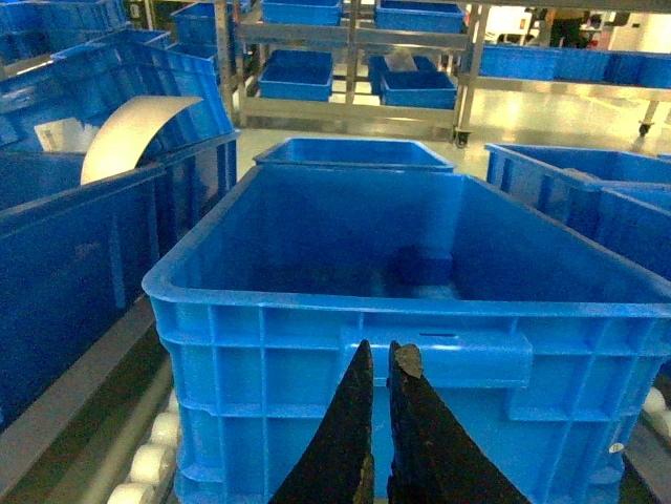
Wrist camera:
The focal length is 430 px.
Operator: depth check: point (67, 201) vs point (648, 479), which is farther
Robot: point (67, 201)
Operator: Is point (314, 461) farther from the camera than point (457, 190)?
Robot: no
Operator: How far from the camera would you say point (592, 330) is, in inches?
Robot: about 9.3 inches
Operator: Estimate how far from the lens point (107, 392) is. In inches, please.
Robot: about 15.0 inches
